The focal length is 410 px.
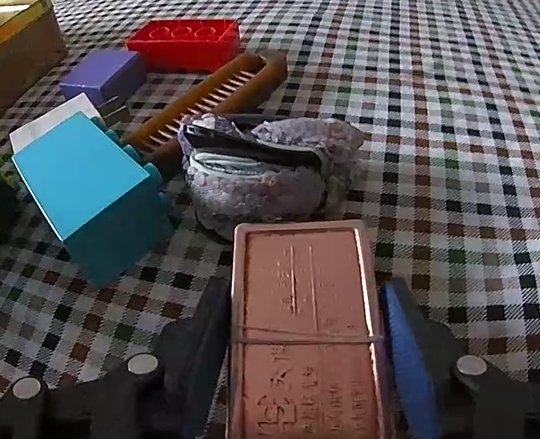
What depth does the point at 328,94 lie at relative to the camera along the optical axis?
20.0 cm

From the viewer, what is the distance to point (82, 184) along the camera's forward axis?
0.426 feet

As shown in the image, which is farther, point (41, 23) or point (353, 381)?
point (41, 23)

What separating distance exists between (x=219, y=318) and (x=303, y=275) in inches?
1.07

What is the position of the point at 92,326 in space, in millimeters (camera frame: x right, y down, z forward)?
(-63, 38, 129)

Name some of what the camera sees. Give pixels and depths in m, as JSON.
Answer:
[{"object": "crumpled patterned pouch", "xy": [267, 163], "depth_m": 0.126}]

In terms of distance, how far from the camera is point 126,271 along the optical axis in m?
0.143

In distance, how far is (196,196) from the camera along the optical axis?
13.4 centimetres

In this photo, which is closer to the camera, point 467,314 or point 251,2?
point 467,314

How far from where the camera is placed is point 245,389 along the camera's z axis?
96mm

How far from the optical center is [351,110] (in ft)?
0.623

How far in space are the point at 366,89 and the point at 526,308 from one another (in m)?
0.136

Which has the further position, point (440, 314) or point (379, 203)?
point (379, 203)

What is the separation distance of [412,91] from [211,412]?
0.178 metres

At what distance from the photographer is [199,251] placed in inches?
5.74

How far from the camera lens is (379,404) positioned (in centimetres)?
9.0

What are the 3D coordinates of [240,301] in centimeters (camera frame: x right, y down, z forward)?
(-0.8, 2.3, 11.0)

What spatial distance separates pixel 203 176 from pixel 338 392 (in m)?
0.078
